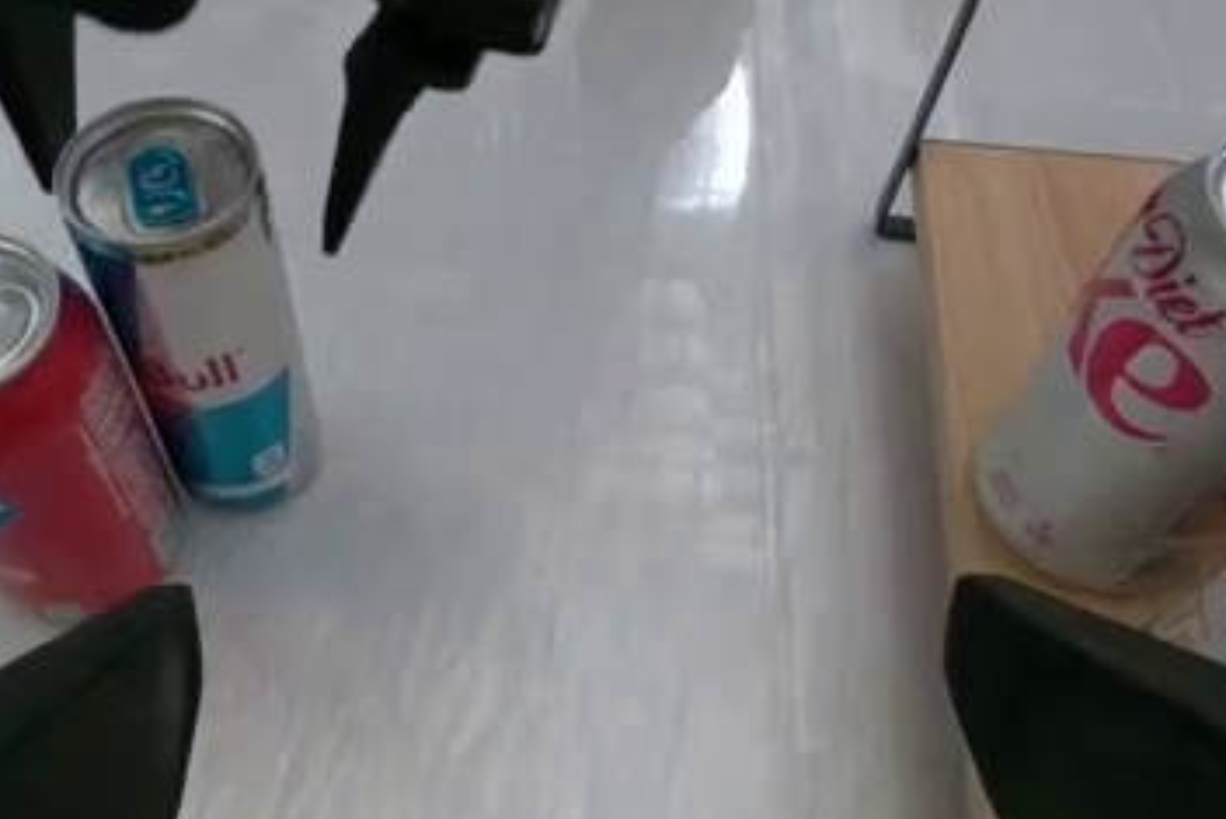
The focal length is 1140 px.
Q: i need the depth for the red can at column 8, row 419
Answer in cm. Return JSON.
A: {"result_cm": 26.5}
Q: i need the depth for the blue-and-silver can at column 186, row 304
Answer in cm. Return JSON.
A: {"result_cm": 28.9}
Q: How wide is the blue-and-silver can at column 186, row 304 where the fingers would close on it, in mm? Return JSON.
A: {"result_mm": 47}
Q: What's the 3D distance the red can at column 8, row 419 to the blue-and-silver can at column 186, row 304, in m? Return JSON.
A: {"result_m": 0.053}
